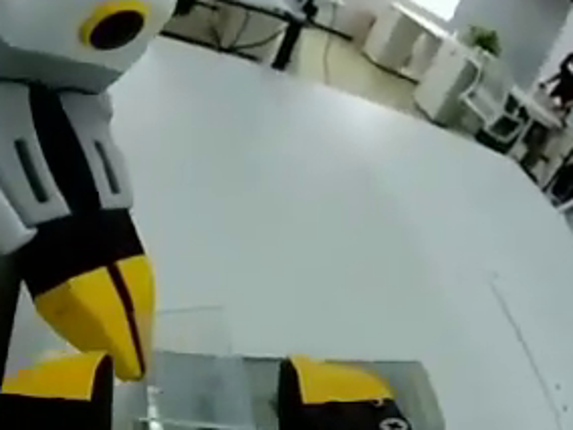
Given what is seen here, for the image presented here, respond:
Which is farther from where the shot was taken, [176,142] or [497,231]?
[497,231]

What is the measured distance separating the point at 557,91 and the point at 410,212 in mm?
4183

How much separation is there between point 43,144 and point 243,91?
1.764 feet

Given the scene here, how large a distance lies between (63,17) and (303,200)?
403 mm

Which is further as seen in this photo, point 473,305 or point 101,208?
point 473,305

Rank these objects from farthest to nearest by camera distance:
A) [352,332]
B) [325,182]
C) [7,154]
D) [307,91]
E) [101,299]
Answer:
1. [307,91]
2. [325,182]
3. [352,332]
4. [101,299]
5. [7,154]

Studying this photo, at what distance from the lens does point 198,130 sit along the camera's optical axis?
523 millimetres

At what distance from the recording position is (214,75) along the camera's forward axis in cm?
67.3

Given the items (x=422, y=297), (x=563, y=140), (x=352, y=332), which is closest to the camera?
(x=352, y=332)

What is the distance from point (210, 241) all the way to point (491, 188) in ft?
2.402

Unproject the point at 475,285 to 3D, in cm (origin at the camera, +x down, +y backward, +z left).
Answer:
(10.1, -54.7, -26.4)

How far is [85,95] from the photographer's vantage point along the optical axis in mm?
177

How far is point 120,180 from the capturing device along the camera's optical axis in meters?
0.181

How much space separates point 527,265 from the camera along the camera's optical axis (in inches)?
27.00

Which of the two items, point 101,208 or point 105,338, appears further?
point 101,208

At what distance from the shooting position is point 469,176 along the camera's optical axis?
0.866 metres

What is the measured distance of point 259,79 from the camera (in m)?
0.741

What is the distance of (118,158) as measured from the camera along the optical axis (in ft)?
0.604

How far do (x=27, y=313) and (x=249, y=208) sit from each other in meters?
0.255

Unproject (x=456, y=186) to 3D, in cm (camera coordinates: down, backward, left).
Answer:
(-4.7, -78.4, -33.4)

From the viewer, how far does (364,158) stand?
682mm

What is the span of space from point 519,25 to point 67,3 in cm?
662.9

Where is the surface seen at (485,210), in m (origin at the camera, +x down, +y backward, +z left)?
(0.001, -0.769, -0.390)
